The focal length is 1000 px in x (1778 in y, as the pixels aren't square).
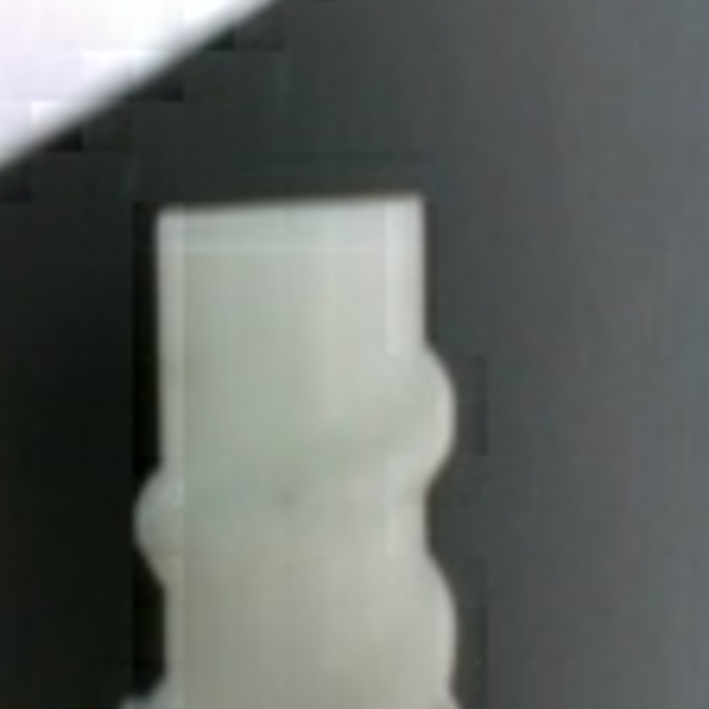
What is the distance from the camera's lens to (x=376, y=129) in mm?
107

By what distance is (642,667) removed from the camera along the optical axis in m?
0.121

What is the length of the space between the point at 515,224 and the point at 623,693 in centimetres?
3.4

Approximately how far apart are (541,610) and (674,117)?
3.4cm

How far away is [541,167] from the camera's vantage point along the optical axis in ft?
0.367

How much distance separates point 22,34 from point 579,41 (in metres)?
0.059

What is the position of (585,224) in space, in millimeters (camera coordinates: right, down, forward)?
(25, -8, 114)

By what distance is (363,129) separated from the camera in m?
0.106

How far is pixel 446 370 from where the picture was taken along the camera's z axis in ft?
0.364

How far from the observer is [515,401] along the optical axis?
114 millimetres

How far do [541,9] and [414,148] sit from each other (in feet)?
0.052

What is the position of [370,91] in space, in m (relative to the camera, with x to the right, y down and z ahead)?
(0.002, -0.016, 0.106)

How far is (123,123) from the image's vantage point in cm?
10.0

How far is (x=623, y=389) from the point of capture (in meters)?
0.117

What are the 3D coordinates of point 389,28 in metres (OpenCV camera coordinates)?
(0.004, -0.019, 0.106)

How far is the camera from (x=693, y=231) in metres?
0.117

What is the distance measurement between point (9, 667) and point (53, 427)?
0.015 m

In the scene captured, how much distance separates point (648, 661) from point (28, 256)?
7.5 cm
